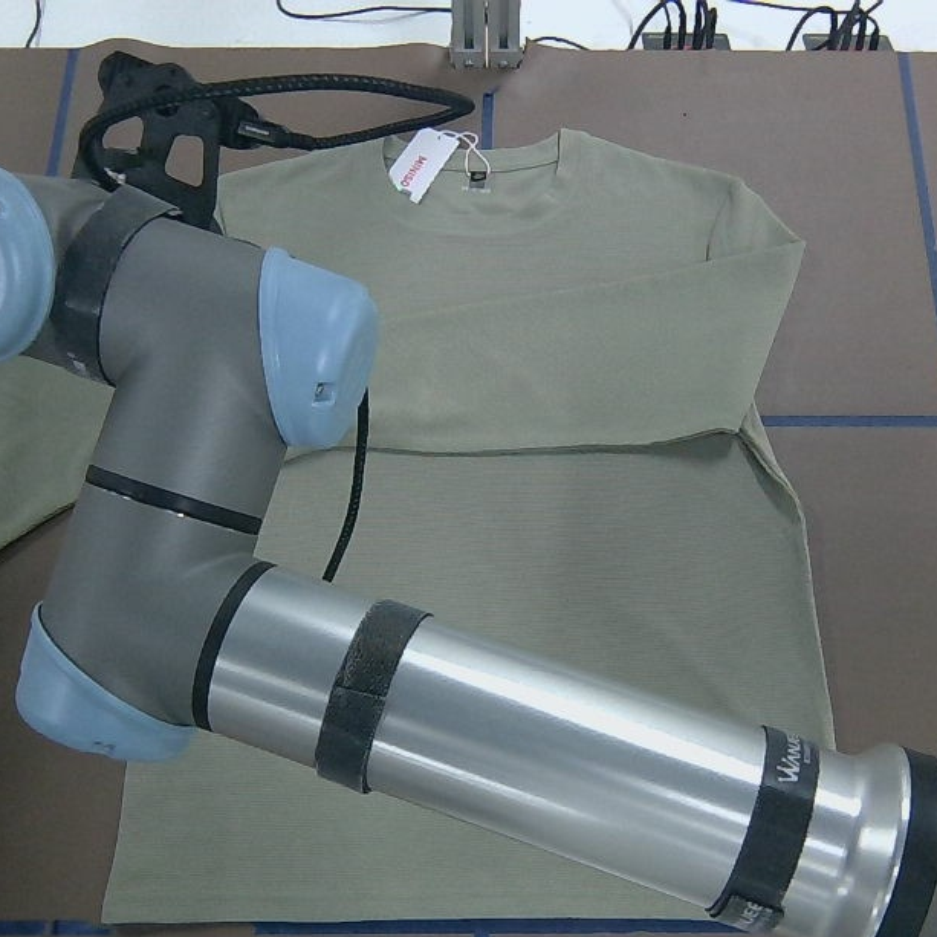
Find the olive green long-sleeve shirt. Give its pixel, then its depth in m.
(572, 440), 0.888 m
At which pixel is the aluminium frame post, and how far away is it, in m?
(486, 34), 0.990 m
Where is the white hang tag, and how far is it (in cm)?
(425, 156), 98.4 cm
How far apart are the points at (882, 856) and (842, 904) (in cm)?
2.3
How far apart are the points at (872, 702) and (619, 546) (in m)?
0.227
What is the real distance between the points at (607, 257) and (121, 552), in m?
0.641
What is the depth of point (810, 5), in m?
1.190
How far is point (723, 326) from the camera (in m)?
0.922
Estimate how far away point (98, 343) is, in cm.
43.8
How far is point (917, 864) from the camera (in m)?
0.379
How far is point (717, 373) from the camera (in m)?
0.894
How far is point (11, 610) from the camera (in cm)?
83.2
